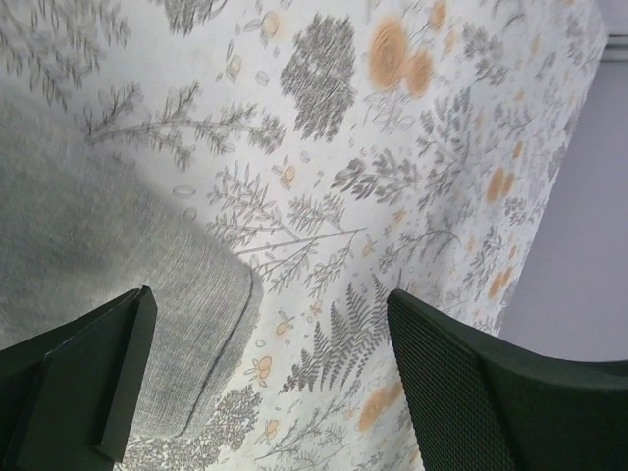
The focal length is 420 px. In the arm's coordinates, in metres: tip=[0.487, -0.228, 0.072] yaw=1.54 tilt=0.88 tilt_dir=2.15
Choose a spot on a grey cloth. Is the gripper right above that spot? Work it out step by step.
Grey cloth: at (65, 235)
Spot straight below the gripper: (189, 251)
Error right in the image ~ -0.048 m
Error up in the image ~ 0.020 m
Image right, in the arm's axes = (cos(yaw), sin(yaw)) = (cos(1.54), sin(1.54)) = (0.031, 1.000)
Image up, in the arm's axes = (-sin(yaw), cos(yaw)) = (-1.000, 0.031)
Move = error right * image right + error up * image up = -0.048 * (0.031, 1.000) + 0.020 * (-1.000, 0.031) = (-0.021, -0.047) m
Goal = tip + move = (0.487, -0.228) + (-0.021, -0.047) = (0.466, -0.275) m
Length of the move = sqrt((-0.021)**2 + (-0.047)**2) = 0.051 m
Lined up (within 0.02 m)? 0.051 >= 0.02, so no
